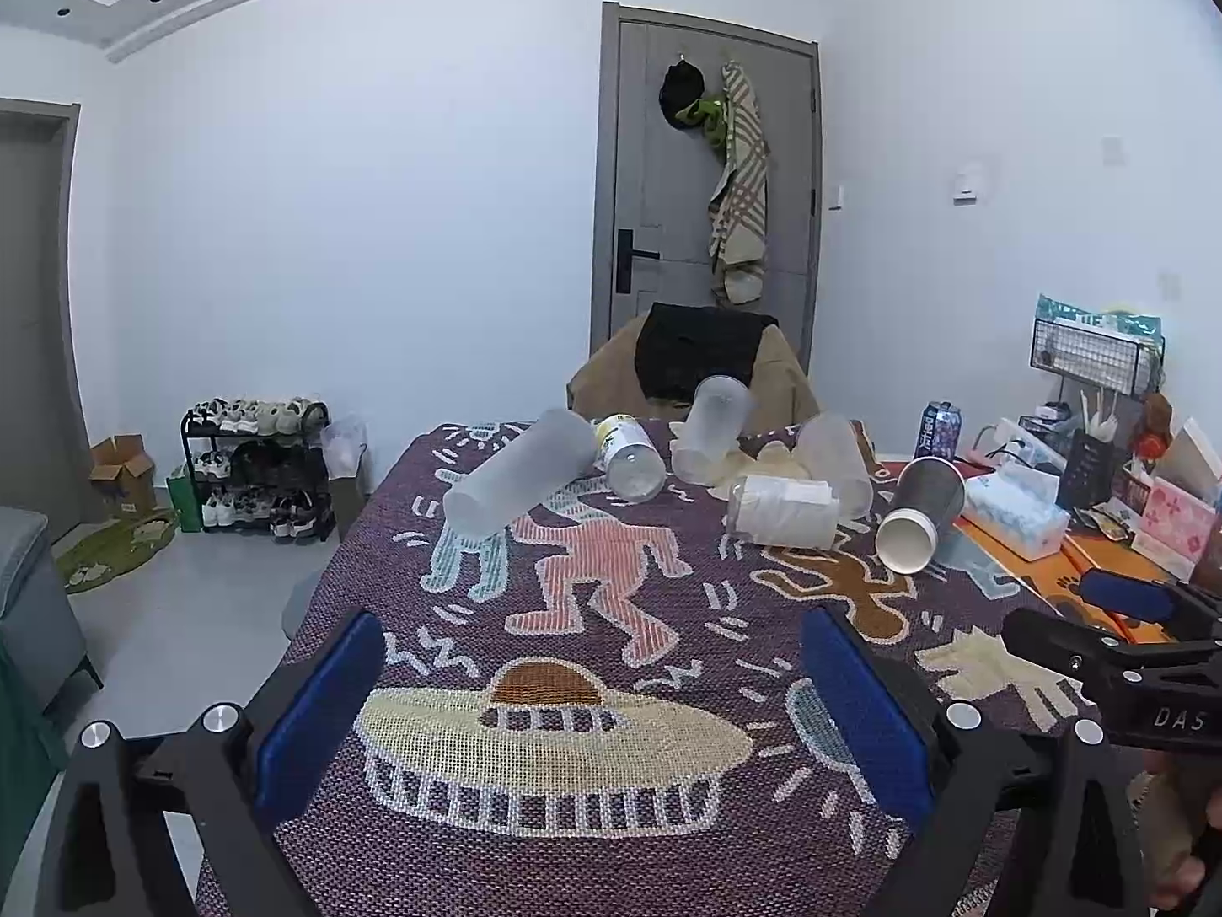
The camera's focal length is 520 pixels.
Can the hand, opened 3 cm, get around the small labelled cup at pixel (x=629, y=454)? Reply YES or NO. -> NO
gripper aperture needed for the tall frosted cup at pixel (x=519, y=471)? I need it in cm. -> 6.8 cm
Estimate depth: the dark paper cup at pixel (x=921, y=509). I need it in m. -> Its depth is about 0.414 m.
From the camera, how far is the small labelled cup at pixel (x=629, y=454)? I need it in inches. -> That's 22.0 in.
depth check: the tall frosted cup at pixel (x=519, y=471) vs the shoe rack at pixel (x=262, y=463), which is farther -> My answer is the shoe rack.
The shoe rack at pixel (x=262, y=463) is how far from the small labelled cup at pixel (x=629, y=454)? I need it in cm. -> Around 174.7 cm, point to point.
